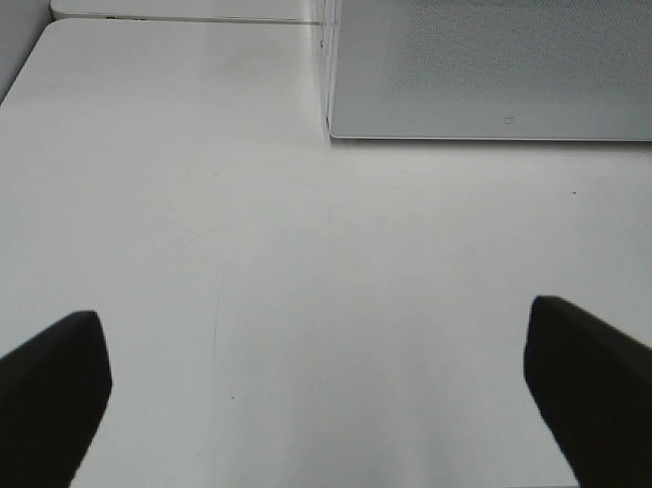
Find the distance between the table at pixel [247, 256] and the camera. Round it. Approximately 0.45 meters.
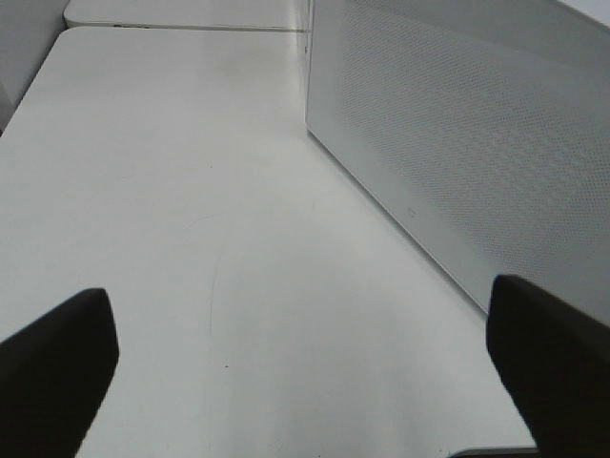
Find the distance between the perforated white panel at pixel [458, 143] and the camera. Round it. Approximately 0.35 meters.
